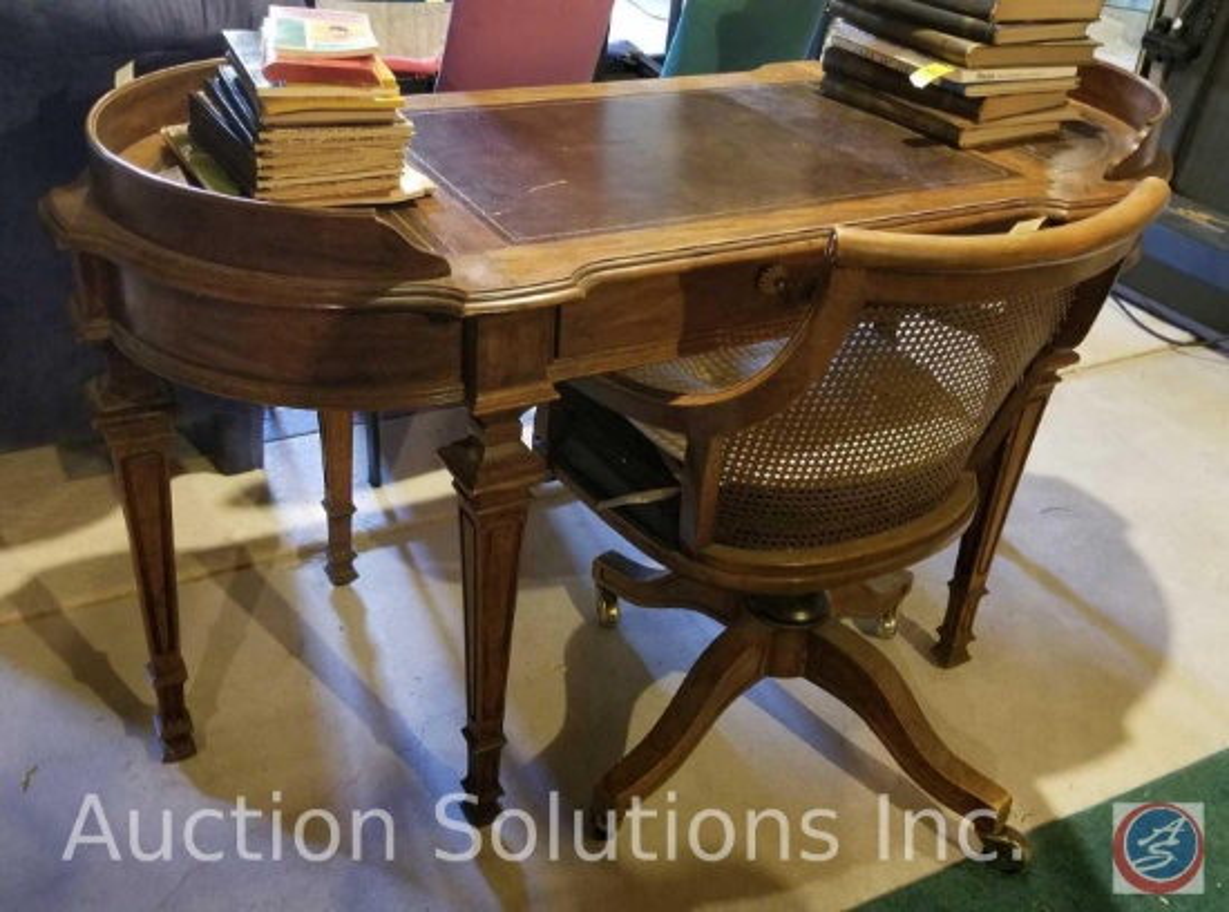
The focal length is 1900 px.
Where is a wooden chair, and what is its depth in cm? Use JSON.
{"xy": [834, 475], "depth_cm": 205.3}
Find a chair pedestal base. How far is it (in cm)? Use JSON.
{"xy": [810, 662], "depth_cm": 235.4}
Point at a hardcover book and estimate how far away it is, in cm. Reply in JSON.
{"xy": [944, 68], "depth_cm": 233.8}
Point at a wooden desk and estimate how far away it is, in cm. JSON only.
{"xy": [492, 287], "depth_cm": 188.8}
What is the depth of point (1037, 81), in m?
2.375
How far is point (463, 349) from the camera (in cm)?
193.8
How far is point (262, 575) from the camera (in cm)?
270.6
